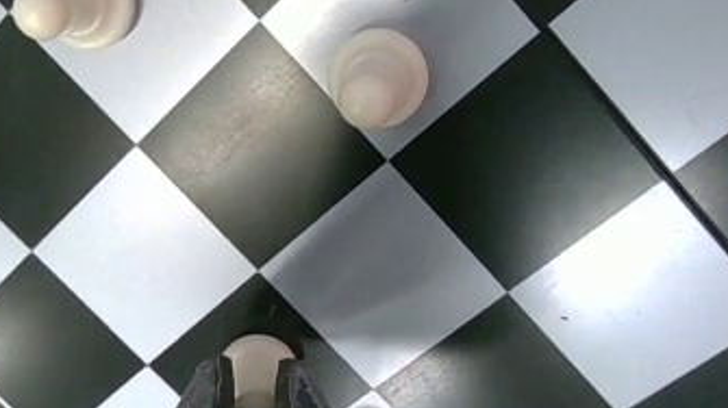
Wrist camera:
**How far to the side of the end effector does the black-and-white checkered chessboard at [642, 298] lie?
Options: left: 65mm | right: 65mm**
right: 65mm

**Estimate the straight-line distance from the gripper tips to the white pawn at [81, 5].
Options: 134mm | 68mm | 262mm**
68mm

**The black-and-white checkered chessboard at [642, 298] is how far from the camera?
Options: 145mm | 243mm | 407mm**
145mm

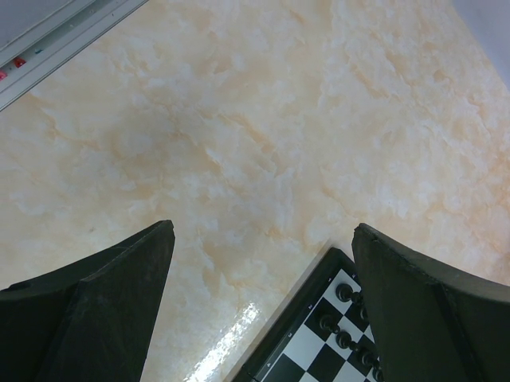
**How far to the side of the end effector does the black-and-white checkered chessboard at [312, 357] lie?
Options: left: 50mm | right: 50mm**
right: 50mm

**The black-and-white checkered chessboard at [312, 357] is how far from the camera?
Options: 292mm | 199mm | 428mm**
292mm

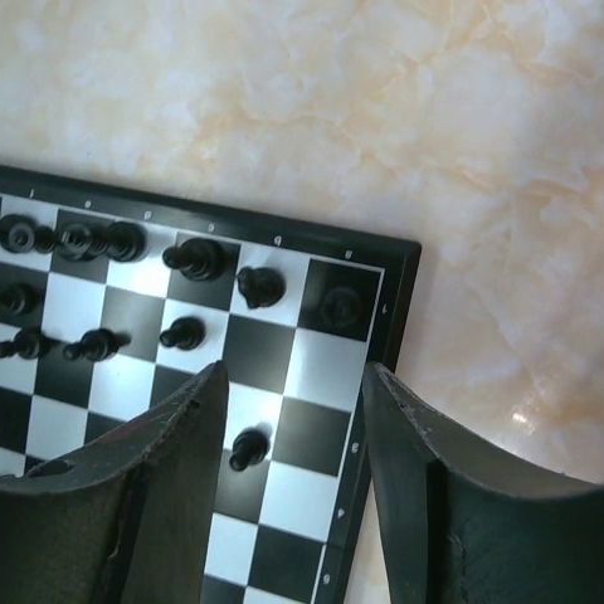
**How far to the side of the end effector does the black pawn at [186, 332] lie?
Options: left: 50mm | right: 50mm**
left: 50mm

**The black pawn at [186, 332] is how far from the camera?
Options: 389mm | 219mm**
219mm

